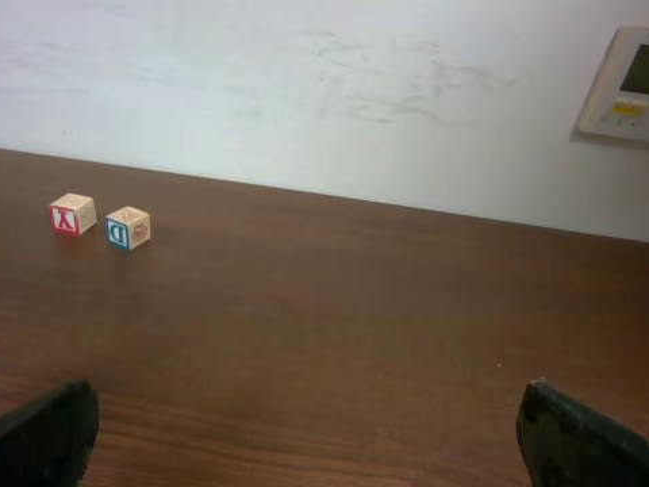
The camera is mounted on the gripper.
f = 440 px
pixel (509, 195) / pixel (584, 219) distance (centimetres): 12.0
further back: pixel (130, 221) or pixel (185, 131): pixel (185, 131)
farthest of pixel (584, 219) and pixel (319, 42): pixel (584, 219)
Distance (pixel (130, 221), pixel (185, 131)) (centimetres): 21.3
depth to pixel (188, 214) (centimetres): 51.7
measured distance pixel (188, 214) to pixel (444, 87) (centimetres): 35.4
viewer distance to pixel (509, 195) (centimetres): 62.8
